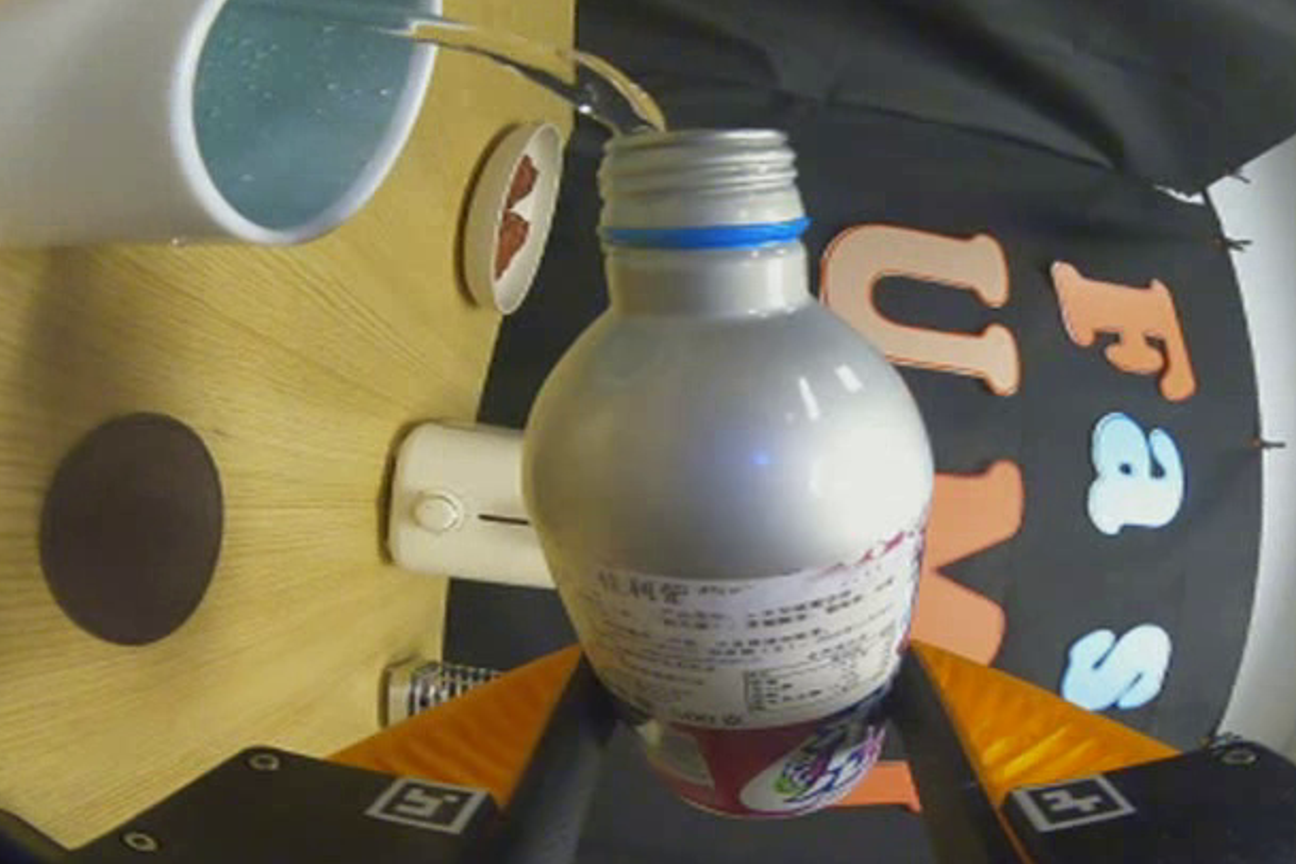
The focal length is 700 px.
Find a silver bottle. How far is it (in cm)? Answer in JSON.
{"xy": [728, 450], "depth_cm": 8.8}
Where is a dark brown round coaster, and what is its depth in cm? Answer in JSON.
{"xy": [143, 520], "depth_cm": 16.8}
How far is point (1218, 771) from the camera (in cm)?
6.9
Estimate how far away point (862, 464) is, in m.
0.094
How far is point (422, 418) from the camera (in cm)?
51.9
